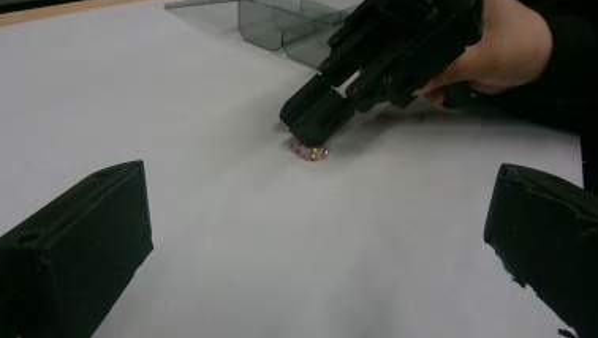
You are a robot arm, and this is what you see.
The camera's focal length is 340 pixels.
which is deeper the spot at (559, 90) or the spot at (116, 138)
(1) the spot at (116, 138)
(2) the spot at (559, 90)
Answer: 2
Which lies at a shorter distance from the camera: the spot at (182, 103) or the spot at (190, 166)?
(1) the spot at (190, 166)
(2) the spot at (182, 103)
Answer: 1
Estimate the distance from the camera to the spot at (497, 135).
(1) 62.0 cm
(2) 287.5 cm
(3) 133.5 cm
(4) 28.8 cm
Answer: 4
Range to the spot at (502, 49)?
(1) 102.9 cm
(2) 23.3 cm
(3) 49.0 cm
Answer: 2
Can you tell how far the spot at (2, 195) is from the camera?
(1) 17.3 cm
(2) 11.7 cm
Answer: 1
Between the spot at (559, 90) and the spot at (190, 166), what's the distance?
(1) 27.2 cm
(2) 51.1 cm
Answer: 1
